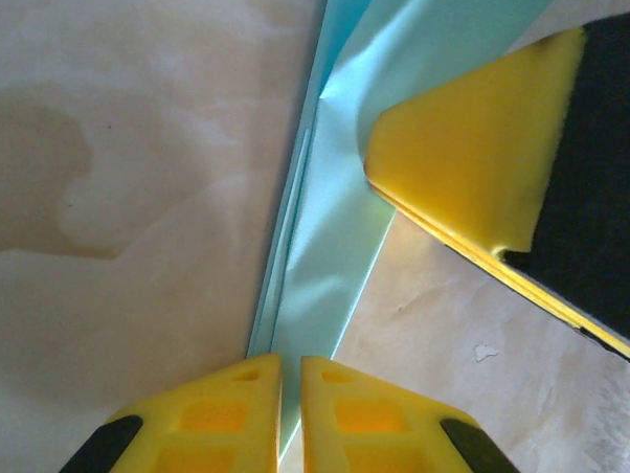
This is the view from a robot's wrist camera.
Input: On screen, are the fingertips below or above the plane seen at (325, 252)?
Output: below
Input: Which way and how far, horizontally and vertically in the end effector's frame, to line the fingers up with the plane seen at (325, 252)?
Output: right 0.8 cm / up 2.3 cm
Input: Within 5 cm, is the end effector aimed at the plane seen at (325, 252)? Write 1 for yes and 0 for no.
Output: 1
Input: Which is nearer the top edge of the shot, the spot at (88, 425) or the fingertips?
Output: the fingertips
